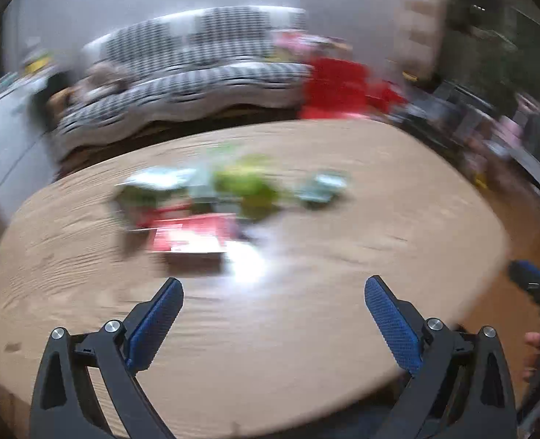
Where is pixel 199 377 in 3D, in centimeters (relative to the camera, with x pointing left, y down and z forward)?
(6.4, 14.4, 16.1)

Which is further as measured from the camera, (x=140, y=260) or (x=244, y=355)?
(x=140, y=260)

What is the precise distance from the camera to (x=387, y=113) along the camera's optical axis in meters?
1.97

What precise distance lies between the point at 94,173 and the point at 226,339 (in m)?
0.46

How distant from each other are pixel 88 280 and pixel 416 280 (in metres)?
0.42

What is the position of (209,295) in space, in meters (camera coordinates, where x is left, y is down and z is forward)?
(0.063, 0.080, 0.221)

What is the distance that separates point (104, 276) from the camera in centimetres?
22.5

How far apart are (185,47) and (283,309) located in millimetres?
1569

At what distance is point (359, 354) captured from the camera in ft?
0.58

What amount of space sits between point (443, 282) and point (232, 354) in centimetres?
26.7

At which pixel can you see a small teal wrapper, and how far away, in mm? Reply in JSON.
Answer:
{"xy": [322, 190], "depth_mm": 308}

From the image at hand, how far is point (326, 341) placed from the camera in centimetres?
18.8

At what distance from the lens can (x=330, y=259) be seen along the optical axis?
25.3 cm

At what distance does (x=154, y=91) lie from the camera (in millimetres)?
810

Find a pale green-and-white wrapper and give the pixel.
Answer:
(157, 183)

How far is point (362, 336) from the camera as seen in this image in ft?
0.62

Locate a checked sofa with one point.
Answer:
[198,70]

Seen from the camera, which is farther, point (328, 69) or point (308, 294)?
point (328, 69)

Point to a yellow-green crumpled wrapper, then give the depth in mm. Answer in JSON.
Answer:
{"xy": [249, 187], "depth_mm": 281}

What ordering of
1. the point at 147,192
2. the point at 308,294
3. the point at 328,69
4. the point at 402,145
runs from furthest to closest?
the point at 328,69, the point at 402,145, the point at 147,192, the point at 308,294

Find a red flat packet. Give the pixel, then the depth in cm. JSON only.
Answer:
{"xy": [194, 238], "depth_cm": 24.3}

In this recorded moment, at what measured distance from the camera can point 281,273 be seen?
0.790 feet
